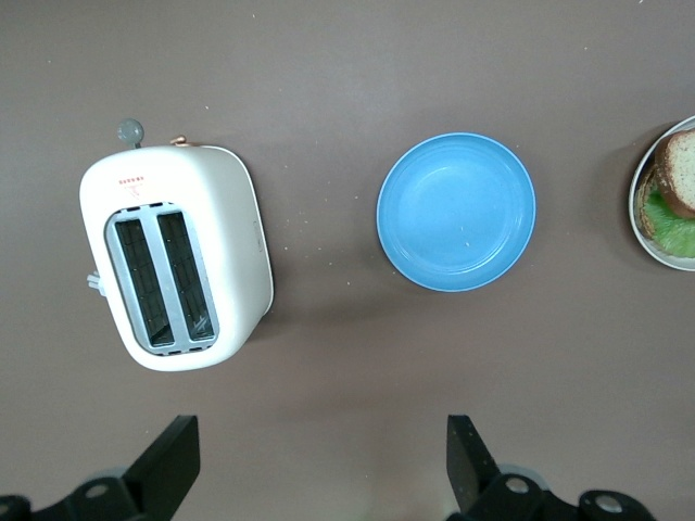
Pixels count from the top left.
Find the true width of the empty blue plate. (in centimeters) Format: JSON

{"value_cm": 20.0}

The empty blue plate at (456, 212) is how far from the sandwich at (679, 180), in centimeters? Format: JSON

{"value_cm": 24.5}

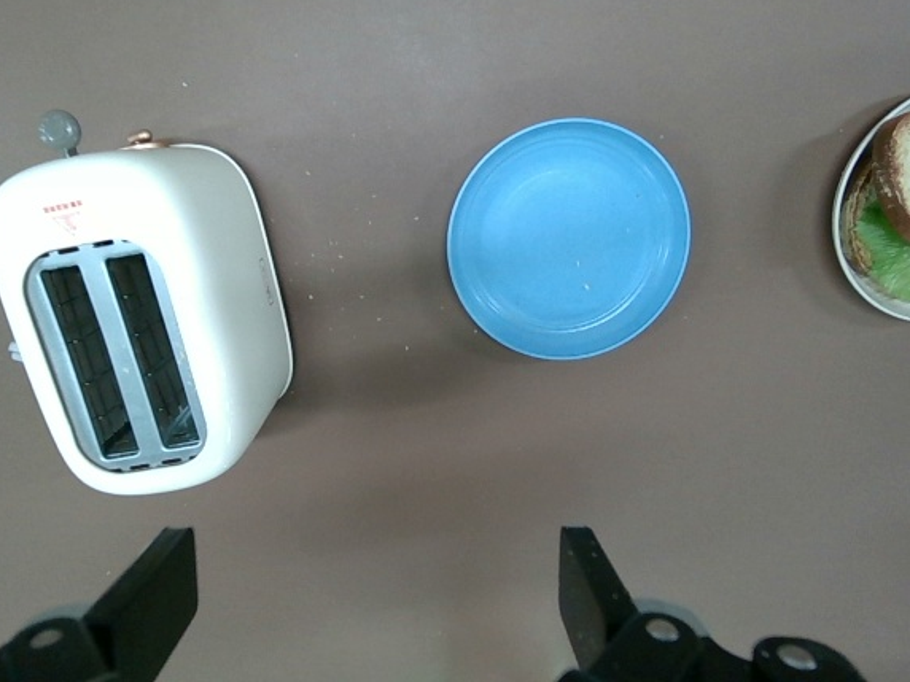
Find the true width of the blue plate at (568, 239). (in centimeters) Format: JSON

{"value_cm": 19.9}

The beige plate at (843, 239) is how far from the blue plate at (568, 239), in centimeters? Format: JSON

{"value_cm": 22.8}

